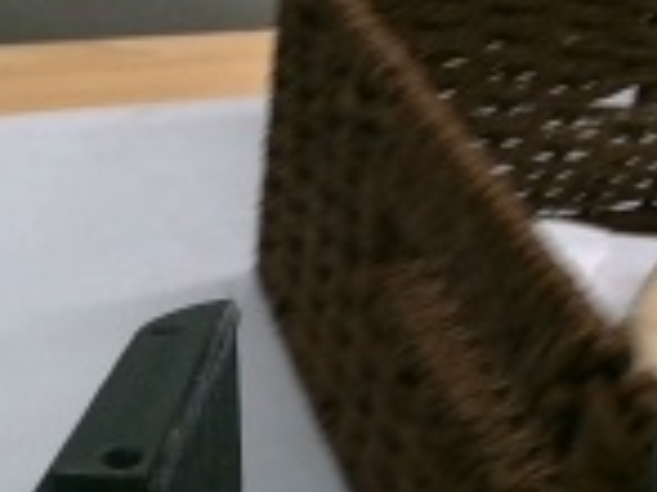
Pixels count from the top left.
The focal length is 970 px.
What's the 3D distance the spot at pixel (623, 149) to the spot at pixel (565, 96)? 3.7 centimeters or so.
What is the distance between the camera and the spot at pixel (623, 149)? 35.6 centimeters, roughly.
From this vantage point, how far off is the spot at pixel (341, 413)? 27.3 centimeters, roughly.
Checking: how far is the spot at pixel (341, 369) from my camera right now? About 27.0 centimeters from the camera.
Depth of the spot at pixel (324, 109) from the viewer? I'd estimate 25.7 centimeters.
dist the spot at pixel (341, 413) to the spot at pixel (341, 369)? The distance is about 1.4 centimeters.
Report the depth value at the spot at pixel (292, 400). Estimated at 30.1 centimeters.
